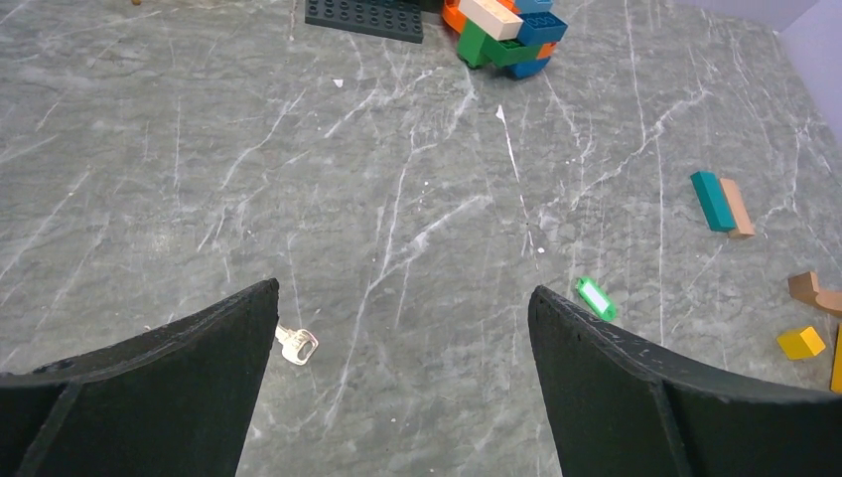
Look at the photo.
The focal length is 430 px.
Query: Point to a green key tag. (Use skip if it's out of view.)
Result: (594, 299)
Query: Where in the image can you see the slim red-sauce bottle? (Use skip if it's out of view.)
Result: skip
